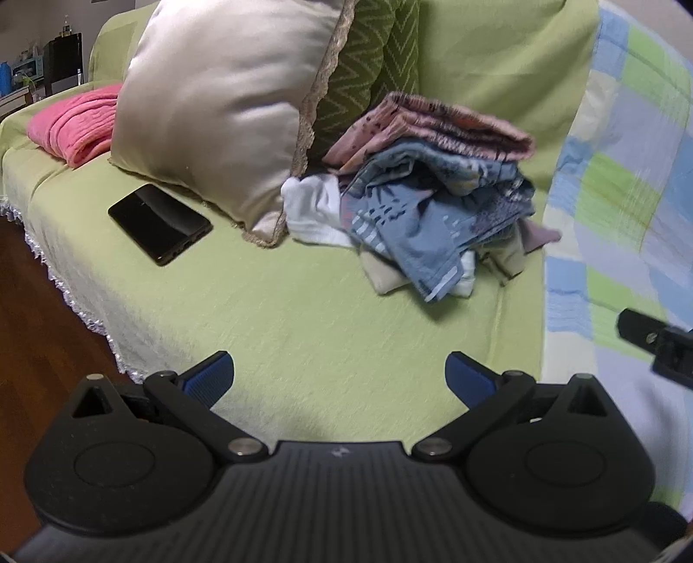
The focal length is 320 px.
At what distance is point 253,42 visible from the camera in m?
0.264

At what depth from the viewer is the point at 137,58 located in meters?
0.359

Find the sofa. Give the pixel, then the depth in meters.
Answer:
[281, 312], 0.283 meters

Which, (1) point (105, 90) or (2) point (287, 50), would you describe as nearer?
(2) point (287, 50)

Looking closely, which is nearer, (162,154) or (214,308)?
(214,308)

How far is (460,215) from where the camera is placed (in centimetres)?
29.9

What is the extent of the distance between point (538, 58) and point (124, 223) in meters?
0.728

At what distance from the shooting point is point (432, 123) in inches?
10.57

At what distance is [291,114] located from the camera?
0.308 m

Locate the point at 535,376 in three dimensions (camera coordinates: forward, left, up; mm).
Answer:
(250, -181, -90)

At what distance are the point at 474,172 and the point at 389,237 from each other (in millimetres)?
100

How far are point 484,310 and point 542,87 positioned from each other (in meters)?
0.476

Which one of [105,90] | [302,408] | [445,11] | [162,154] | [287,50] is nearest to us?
[302,408]

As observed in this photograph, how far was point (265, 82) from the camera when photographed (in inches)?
11.02

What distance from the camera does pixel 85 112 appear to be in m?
0.549

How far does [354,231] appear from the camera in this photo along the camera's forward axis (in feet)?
1.021

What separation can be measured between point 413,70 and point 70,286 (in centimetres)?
79.1

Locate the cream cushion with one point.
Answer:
[216,113]

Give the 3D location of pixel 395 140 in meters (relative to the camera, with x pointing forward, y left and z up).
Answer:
(0.276, -0.051, 0.127)
